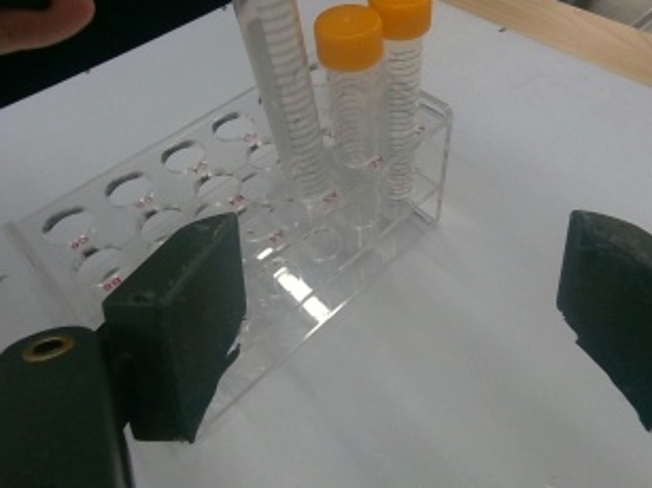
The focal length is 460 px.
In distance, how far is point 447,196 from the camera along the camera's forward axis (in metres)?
0.25

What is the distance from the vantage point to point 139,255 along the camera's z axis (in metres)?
0.16

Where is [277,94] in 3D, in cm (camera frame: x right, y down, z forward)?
(-1.4, -4.3, 13.5)

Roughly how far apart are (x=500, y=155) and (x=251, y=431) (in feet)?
0.65

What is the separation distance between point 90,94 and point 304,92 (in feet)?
0.88

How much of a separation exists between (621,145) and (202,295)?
0.888 ft

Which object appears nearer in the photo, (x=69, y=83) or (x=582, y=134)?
(x=582, y=134)

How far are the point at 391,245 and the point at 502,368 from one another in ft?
0.26

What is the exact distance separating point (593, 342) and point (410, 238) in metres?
0.15

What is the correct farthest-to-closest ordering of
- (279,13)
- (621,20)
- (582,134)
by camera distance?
1. (621,20)
2. (582,134)
3. (279,13)

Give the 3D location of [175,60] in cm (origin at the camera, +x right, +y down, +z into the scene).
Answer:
(-11.3, -13.9, 35.9)

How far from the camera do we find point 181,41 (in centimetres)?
37.6

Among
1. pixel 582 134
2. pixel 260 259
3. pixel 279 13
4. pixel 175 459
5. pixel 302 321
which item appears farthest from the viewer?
pixel 582 134

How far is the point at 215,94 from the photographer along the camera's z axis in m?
0.33

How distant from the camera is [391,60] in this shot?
0.516ft

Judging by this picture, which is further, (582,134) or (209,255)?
(582,134)

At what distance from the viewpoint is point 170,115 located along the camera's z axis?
320 millimetres

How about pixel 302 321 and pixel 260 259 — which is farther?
pixel 302 321

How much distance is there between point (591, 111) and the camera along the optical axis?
0.908 ft

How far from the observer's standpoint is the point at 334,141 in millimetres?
177

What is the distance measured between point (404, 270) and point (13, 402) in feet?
0.60

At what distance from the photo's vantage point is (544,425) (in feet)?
0.57

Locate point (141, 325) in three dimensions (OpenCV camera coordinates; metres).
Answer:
(-0.027, 0.012, 0.070)
